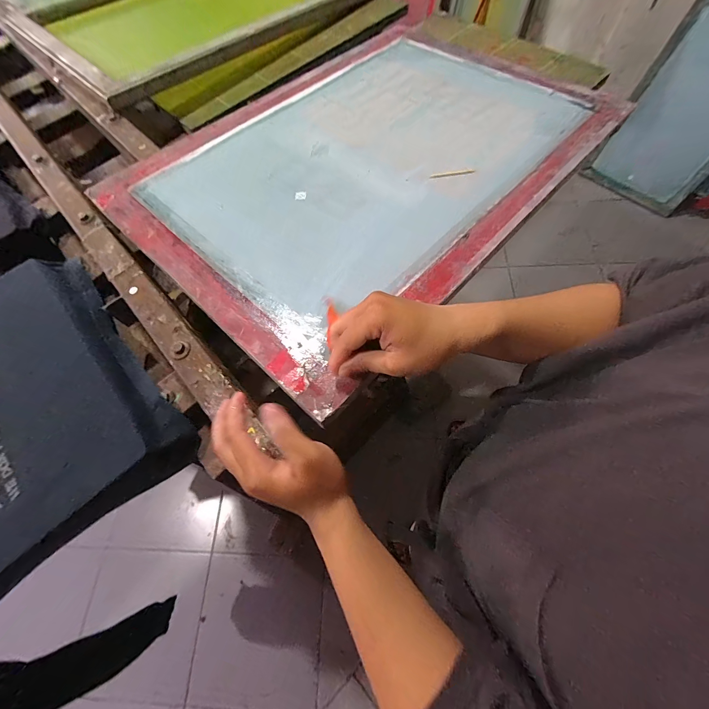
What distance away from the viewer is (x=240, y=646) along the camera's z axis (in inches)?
39.12

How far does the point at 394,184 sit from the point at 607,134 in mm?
312

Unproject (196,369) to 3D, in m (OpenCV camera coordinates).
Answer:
(-0.172, 0.016, 0.349)

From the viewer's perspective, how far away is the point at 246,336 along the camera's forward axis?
0.320 m

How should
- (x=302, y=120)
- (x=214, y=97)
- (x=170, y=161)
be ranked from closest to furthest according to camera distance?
(x=170, y=161), (x=302, y=120), (x=214, y=97)

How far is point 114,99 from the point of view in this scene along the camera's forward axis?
1.764 feet

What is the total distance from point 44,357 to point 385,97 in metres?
0.633

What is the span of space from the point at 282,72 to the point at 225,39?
4.54 inches

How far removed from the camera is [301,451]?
0.750 feet

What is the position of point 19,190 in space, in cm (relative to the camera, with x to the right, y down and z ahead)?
(-64.0, -31.3, 61.4)

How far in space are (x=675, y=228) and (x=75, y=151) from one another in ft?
7.234

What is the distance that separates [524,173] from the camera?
0.415m

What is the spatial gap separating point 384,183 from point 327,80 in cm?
28.6

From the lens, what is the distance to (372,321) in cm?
24.2

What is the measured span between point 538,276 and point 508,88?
1098 millimetres

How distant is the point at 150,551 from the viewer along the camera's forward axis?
3.645ft

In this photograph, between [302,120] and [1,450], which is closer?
[1,450]

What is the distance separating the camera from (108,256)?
0.429 meters

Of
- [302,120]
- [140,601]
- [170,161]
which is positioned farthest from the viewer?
[140,601]

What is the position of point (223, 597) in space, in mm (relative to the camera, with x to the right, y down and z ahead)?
(-430, 798, 1056)

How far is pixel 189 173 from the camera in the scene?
44.0 cm

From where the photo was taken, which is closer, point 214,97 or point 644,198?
point 214,97

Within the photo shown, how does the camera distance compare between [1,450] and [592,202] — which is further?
[592,202]
